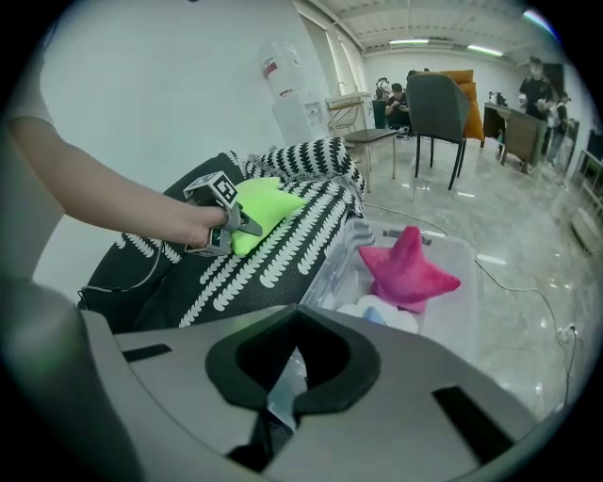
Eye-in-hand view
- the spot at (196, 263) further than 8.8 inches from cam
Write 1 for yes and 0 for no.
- 1
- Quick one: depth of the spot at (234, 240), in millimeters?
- 313 millimeters
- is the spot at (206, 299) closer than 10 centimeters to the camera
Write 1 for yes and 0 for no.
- 0
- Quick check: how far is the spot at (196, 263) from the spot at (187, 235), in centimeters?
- 35.1 centimeters
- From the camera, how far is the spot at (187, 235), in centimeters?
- 19.7 centimeters
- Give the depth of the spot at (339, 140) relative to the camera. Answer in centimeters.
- 47.3 centimeters
